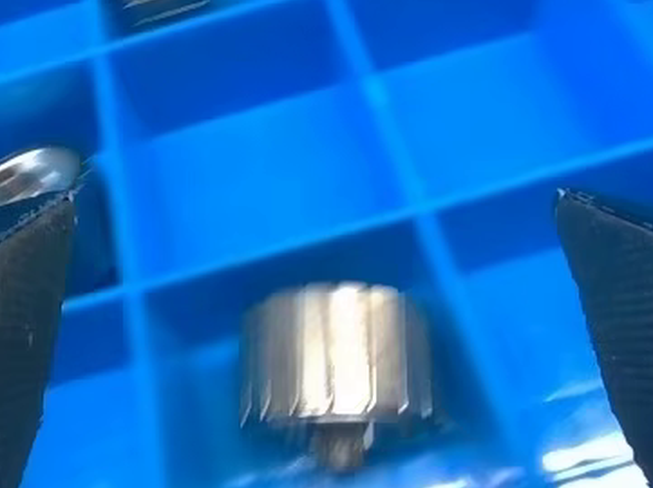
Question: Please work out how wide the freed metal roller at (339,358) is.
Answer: 3.2 centimetres

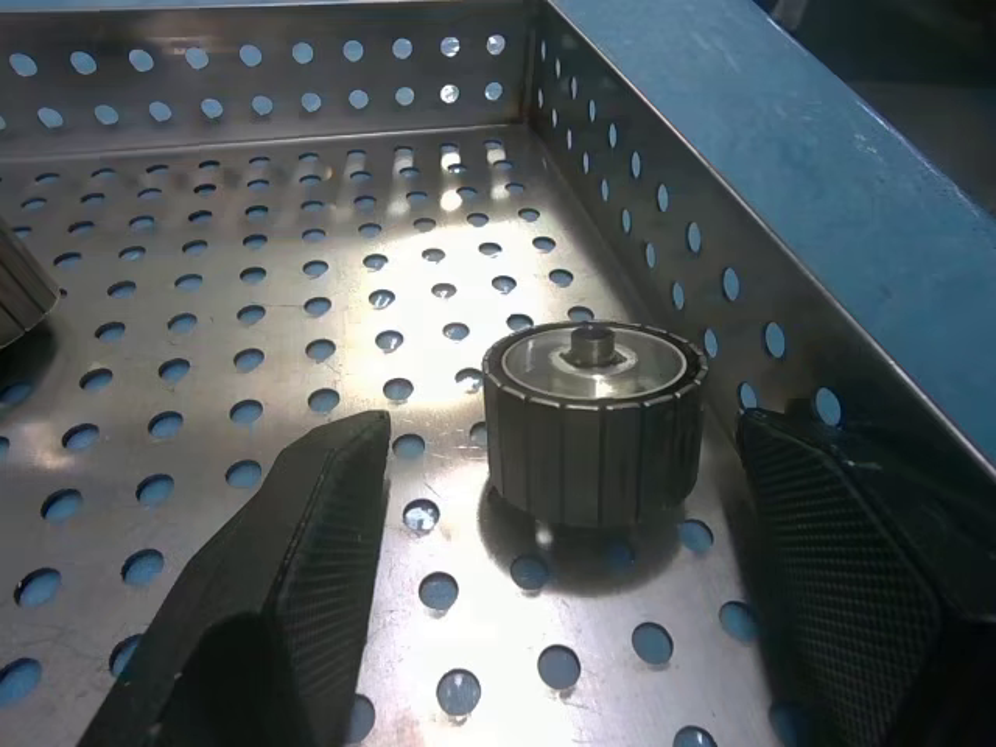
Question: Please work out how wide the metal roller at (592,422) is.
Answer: 3.5 centimetres

